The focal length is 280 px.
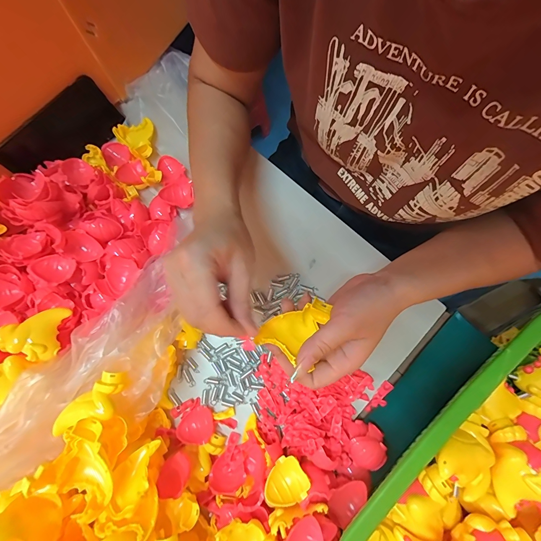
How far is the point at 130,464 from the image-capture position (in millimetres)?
283

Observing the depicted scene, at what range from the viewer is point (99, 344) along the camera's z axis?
0.284 m

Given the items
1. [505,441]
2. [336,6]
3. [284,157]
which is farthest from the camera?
[284,157]

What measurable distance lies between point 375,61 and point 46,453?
45.3cm

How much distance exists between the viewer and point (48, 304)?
33.2 centimetres

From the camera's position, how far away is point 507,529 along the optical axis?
257 millimetres

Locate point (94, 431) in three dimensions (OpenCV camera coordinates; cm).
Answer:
(-15.8, 14.5, 25.5)

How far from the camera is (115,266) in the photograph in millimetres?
344

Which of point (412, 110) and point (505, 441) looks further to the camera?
point (505, 441)

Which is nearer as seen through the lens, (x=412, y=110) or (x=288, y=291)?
(x=412, y=110)

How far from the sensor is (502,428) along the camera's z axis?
0.282 meters

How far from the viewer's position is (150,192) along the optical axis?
41.7cm

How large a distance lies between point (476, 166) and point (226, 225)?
0.212m

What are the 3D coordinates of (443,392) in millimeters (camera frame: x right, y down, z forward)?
(210, 149, 345)

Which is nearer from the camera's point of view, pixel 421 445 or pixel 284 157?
pixel 421 445

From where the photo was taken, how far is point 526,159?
207 mm

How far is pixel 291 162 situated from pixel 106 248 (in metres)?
0.321

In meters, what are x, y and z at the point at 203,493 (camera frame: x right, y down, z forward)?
(-0.077, 0.254, 0.323)

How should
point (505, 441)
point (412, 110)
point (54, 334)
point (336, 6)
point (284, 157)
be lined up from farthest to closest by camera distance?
point (284, 157) > point (54, 334) > point (505, 441) > point (412, 110) > point (336, 6)

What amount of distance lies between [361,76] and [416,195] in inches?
4.90

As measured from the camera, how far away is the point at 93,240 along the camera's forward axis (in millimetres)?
352

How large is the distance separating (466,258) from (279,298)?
20.9 cm

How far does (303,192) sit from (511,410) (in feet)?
1.162
